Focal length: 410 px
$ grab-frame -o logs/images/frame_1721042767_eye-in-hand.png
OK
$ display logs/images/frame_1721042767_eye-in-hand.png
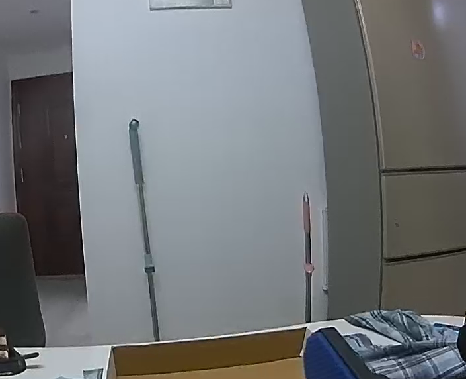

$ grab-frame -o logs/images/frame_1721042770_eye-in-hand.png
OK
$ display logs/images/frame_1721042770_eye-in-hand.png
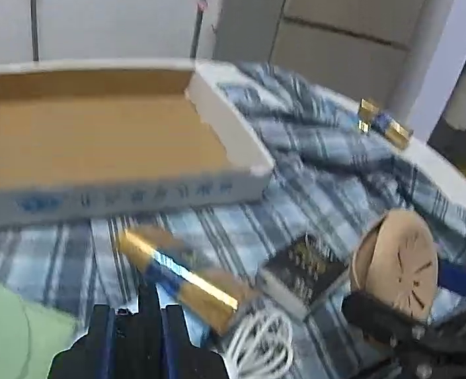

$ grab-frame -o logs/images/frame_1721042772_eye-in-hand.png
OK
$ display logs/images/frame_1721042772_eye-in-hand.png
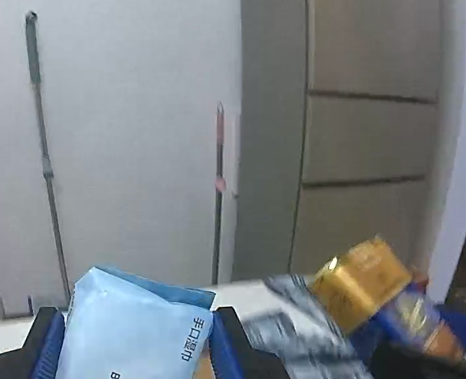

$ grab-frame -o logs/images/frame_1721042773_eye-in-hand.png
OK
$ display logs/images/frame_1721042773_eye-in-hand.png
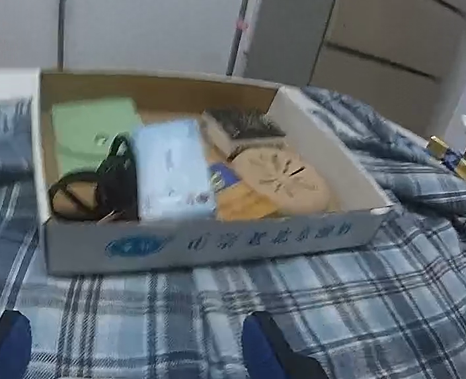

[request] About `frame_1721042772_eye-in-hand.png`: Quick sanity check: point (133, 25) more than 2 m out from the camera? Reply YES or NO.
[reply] NO
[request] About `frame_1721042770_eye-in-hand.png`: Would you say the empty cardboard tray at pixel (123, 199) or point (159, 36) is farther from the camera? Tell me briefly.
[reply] Point (159, 36) is further.
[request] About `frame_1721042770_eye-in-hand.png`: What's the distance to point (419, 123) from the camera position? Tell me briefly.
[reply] The depth is 1.67 m.
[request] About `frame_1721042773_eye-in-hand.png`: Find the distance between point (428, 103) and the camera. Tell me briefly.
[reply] Maybe 1.28 m.
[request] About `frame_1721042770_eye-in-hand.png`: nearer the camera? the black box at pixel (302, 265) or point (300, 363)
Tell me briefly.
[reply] Closer: point (300, 363)
